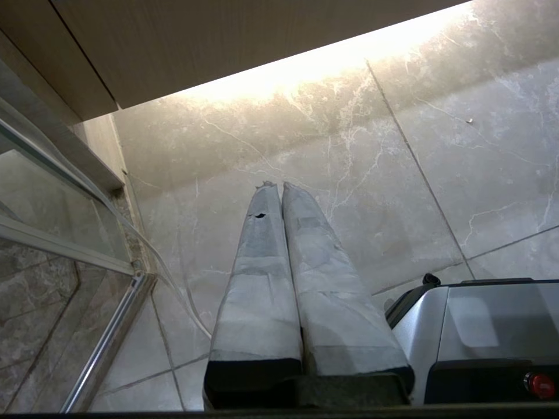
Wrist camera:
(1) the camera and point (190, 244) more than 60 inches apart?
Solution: No
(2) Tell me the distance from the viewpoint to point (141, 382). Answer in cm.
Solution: That's 64.2 centimeters.
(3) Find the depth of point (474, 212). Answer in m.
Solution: I'd say 0.778 meters.
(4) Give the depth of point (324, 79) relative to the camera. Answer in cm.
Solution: The camera is 83.3 centimeters from point (324, 79).
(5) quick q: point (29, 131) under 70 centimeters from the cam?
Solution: Yes
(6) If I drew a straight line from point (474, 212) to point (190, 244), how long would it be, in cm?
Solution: Best guess: 56.7 centimeters.
